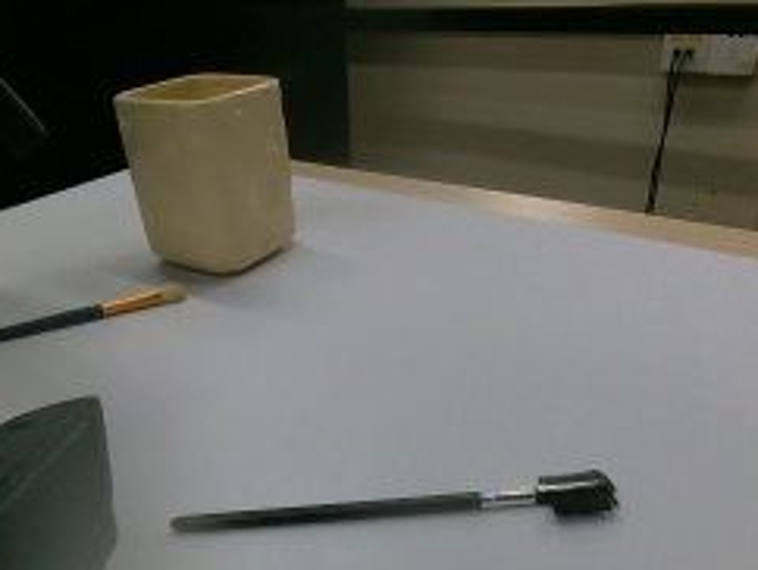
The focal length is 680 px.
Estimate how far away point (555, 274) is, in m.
0.416
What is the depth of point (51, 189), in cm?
93.5
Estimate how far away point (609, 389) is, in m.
0.309
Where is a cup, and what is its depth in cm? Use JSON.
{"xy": [202, 123], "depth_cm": 38.6}
